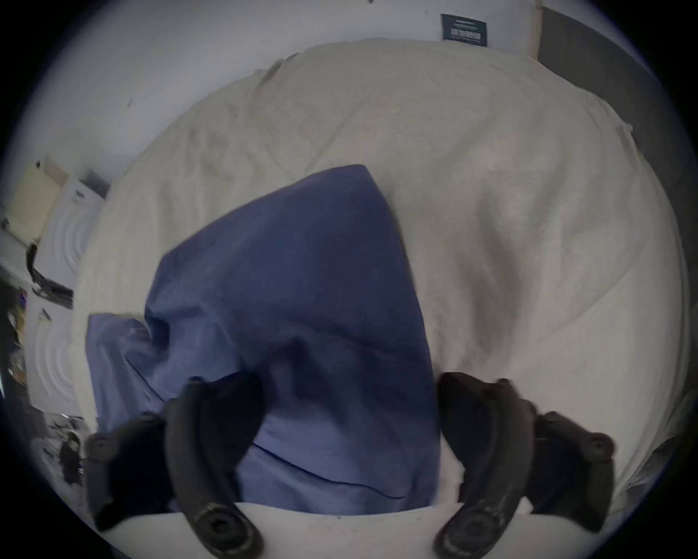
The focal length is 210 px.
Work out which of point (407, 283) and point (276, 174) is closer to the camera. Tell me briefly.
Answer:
Point (407, 283), it seems.
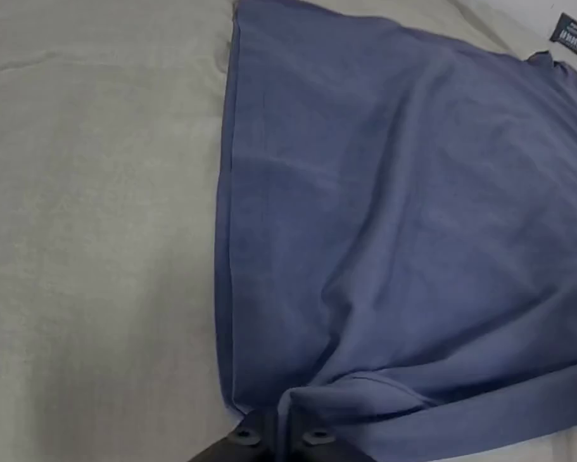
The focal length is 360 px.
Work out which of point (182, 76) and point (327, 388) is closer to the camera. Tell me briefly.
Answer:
Point (327, 388), it seems.
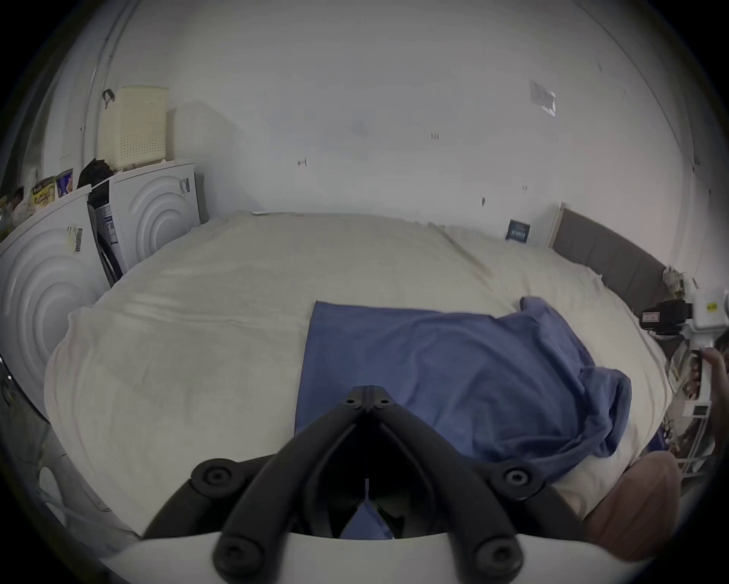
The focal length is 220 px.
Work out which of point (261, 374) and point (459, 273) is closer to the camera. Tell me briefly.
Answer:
Point (261, 374), it seems.
